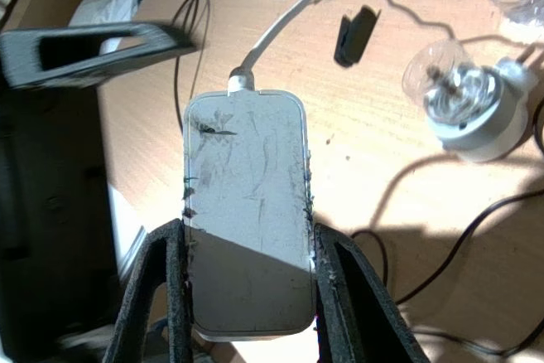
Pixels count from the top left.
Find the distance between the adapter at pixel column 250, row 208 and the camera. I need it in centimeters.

~11.3 centimeters

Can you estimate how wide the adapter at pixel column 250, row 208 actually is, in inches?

~1.1 inches

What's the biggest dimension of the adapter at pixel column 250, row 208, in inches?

~2.2 inches

